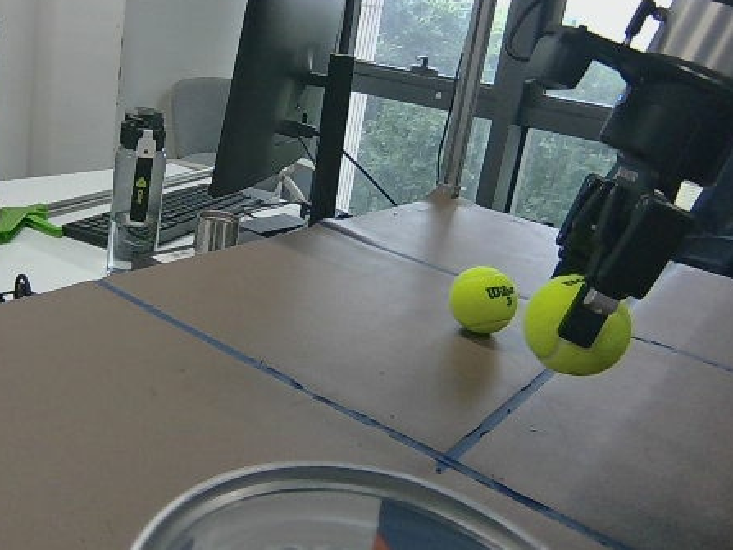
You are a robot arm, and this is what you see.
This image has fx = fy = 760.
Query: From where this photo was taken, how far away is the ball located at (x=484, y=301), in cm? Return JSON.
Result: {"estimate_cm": 75}
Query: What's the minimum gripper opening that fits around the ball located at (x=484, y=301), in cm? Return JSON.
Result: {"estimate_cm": 6}
